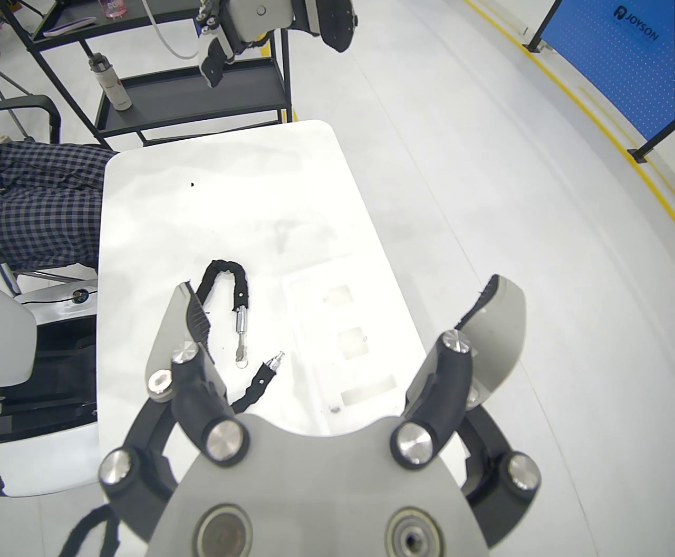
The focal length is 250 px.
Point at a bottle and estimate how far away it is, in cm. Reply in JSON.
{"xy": [111, 87], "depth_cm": 83.6}
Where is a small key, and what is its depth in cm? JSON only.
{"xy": [242, 355], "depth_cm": 46.4}
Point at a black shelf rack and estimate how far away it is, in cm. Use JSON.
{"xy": [184, 101], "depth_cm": 96.8}
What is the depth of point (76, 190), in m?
0.652
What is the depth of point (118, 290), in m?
0.492
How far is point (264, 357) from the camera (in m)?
0.466
